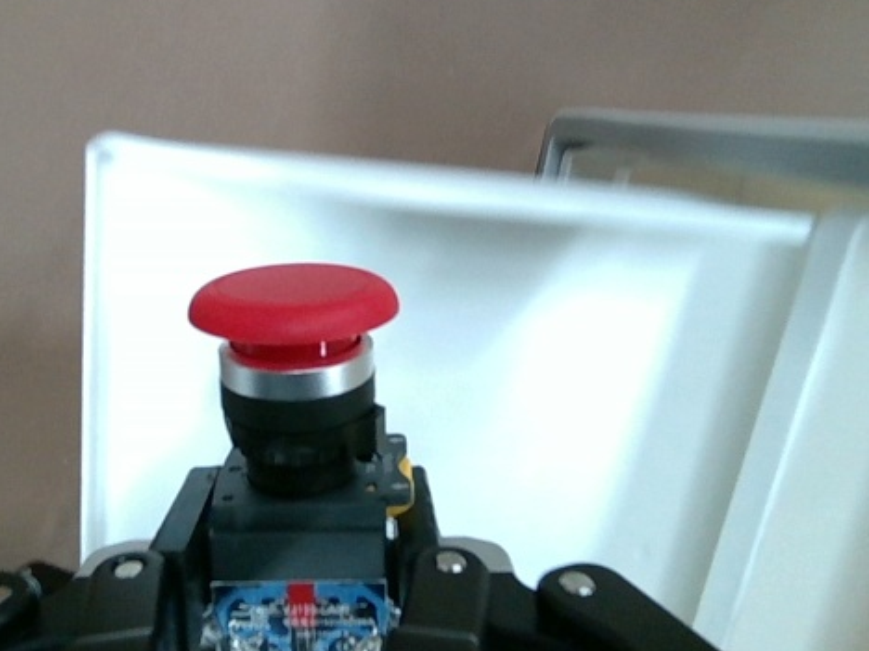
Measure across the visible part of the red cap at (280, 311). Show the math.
True span ≈ 3.9 cm
Edges: (188, 311), (398, 311)
Span in pixels = 398 - 188 = 210 px
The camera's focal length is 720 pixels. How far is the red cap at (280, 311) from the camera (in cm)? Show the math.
Depth = focal length × true span / span in pixels = 720 × 3.9 / 210 = 13.4 cm
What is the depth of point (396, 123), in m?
0.36
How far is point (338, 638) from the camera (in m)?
0.13
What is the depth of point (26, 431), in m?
0.40
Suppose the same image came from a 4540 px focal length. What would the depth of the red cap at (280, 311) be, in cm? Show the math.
Depth = focal length × true span / span in pixels = 4540 × 3.9 / 210 = 84.3 cm
